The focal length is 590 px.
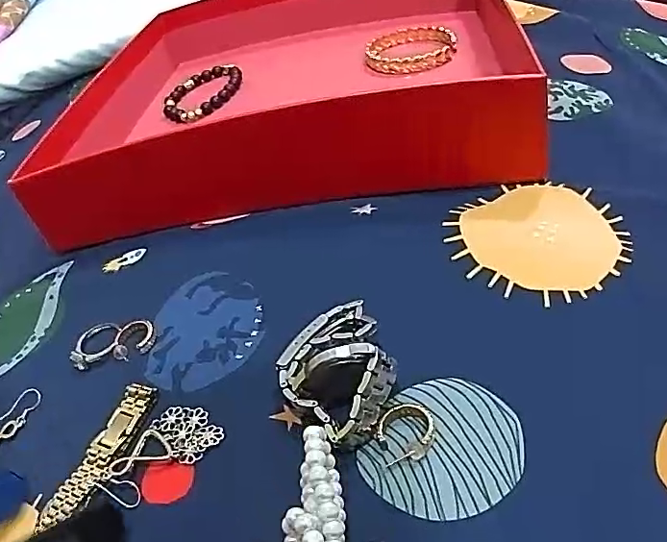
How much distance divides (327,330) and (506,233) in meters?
0.08

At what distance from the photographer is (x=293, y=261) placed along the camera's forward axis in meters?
0.23

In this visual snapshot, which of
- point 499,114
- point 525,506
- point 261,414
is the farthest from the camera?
point 499,114

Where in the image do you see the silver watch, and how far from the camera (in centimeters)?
(341, 374), 17.2 centimeters

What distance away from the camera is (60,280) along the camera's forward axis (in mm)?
267

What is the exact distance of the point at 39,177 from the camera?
0.25 metres

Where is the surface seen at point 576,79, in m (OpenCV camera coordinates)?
(0.134, -0.115, 0.308)

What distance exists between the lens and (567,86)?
299mm

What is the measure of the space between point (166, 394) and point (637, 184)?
0.679 ft

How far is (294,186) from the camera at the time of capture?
9.91 inches

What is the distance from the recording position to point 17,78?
0.50 m

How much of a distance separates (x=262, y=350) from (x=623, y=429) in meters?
0.12

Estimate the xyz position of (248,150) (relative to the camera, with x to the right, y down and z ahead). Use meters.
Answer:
(-0.034, -0.050, 0.240)

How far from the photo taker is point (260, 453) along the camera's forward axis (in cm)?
17.8

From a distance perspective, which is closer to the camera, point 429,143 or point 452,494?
point 452,494

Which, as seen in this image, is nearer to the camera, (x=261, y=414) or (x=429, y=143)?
(x=261, y=414)

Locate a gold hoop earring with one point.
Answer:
(408, 431)

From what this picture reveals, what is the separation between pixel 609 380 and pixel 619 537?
0.05 metres

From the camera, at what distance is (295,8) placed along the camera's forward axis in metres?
0.42
